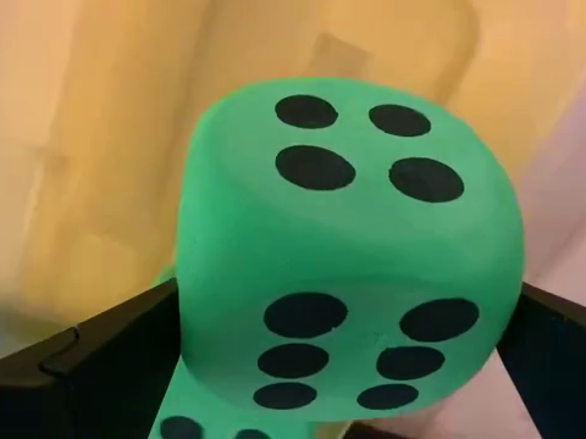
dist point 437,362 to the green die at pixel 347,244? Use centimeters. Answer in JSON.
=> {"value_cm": 4.0}
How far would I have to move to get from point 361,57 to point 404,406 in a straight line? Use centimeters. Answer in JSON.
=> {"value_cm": 14.2}
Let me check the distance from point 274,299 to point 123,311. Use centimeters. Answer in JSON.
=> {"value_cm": 3.2}
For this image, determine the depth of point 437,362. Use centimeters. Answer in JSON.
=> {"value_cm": 9.0}
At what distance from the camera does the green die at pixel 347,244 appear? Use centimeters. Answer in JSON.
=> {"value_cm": 7.4}
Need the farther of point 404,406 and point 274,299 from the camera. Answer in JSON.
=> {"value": "point 404,406"}
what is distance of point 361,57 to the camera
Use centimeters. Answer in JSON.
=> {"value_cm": 17.6}
